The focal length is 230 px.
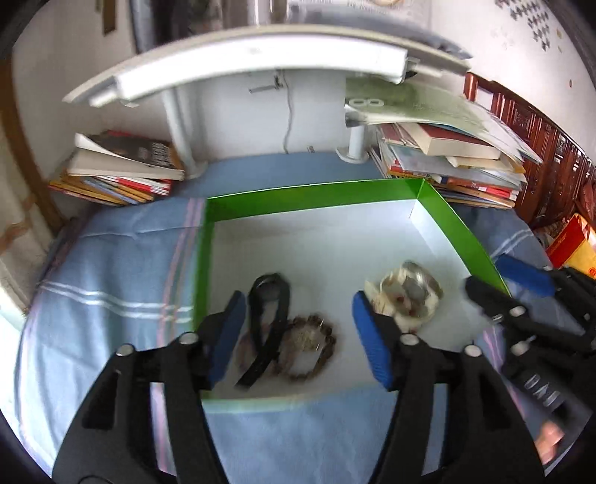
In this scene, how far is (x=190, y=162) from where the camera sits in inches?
15.89

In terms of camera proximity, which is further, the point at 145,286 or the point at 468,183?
the point at 468,183

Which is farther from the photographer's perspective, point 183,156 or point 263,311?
point 183,156

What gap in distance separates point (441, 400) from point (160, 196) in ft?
1.617

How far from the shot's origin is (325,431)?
0.139 m

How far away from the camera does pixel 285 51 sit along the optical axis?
12.9cm

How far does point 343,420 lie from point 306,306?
0.120 m

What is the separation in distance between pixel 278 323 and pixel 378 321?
0.122 m

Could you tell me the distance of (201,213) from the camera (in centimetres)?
32.5

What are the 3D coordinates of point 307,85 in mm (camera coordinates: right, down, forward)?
(20, -301, 384)

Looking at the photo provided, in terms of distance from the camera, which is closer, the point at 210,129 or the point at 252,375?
the point at 252,375

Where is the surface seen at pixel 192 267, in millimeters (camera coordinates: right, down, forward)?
(-129, 39, 259)

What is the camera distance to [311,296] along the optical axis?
0.232 m

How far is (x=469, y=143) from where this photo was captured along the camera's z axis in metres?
0.227

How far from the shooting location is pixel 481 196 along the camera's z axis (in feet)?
1.041

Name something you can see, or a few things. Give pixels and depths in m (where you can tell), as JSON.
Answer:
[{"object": "black-strapped wristwatch", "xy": [269, 324], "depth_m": 0.203}, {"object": "white floor", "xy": [323, 254], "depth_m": 0.270}, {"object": "brown beaded bracelet", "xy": [311, 350]}, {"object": "pale blue striped cloth", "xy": [112, 290], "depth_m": 0.226}, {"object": "curved white shelf", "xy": [261, 63], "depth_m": 0.135}]

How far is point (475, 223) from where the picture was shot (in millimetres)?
292

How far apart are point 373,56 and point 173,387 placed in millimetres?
226
